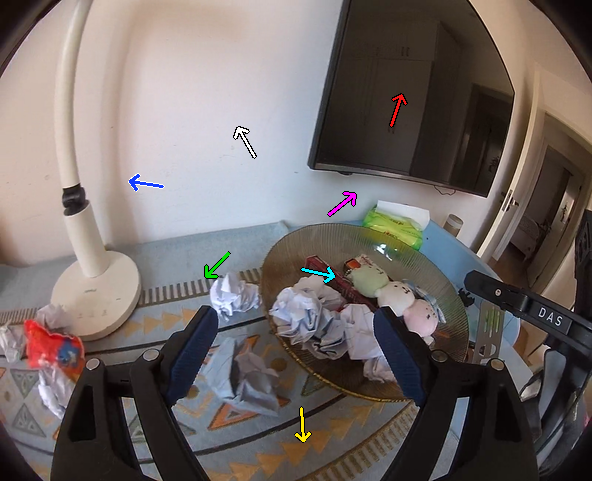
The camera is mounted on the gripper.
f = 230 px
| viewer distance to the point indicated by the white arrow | 11.8in |
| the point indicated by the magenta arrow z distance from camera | 19.3in |
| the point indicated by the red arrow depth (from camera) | 10.2in |
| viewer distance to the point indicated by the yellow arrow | 6.1in |
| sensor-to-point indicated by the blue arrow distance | 10.3in |
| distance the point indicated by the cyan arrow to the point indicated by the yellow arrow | 7.7in |
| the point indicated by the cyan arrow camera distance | 11.1in |
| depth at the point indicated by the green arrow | 12.0in |
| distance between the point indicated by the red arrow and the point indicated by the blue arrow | 16.7in |
